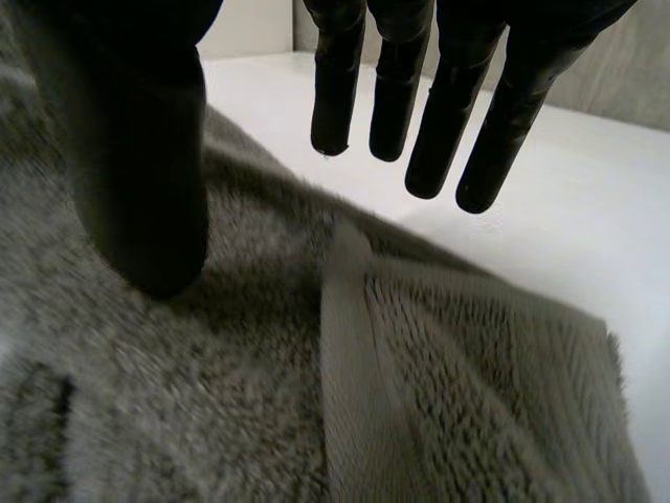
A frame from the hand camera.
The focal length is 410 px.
Input: Estimate the camera's range to point 633,152. [centimeters] Use a full sentence.
Output: Point 633,152 sits 40.5 cm from the camera.
Input: Depth reading at point 645,124, in centimeters? Use a full sentence.
Output: The distance between the lens and point 645,124 is 46.5 cm.
Input: Measure point 628,93 to point 369,59, straight line. [centimeters] Use a full sentence.
Output: Between point 628,93 and point 369,59, the distance is 40.3 cm.
Input: Give the 3D distance separating point 308,40 and point 656,111. [centimeters] Use a full sentence.
Output: Between point 308,40 and point 656,111, the distance is 60.1 cm.
Input: which one closer to camera, point 628,23 or point 369,59? Use a full sentence.
Output: Between point 628,23 and point 369,59, the lens is nearest to point 628,23.
Input: Which is further into the scene, point 308,40 or point 628,93? Use a full sentence.
Output: Depth comparison of point 308,40 and point 628,93: the farther is point 308,40.
